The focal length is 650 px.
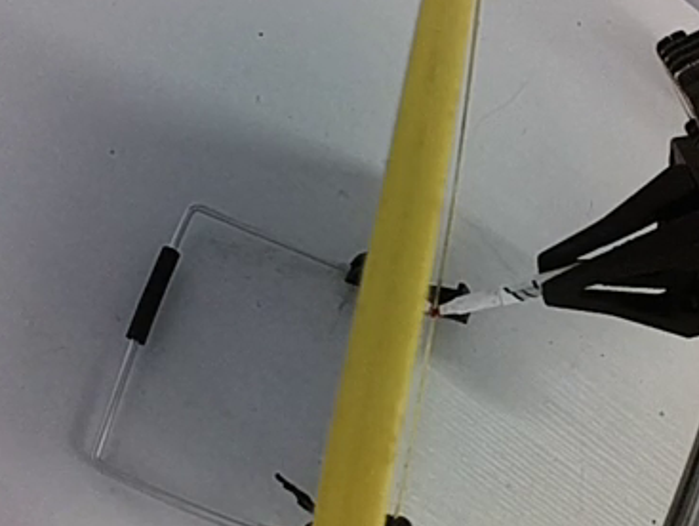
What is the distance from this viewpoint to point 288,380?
0.339 meters

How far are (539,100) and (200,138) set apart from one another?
26.3 centimetres

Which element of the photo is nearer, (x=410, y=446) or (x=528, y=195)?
(x=410, y=446)

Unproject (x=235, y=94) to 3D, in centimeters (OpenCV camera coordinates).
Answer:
(-7.4, -10.8, 40.5)

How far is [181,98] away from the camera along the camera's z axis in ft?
1.291

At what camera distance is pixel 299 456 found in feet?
1.060

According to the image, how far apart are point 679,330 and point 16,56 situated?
41.7 centimetres

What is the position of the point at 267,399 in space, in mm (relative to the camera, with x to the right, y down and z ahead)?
(-42, 71, 331)

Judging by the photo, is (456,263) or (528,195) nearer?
(456,263)

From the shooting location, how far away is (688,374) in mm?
410

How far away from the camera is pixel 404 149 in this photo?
0.059 metres

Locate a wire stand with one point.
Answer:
[151,338]

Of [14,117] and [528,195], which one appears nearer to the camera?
[14,117]

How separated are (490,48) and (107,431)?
39.3 cm

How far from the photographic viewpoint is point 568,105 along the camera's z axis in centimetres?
48.6

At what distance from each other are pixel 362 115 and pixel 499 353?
0.590 ft

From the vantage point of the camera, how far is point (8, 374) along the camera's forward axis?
11.71 inches

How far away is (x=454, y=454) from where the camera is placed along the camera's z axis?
346mm
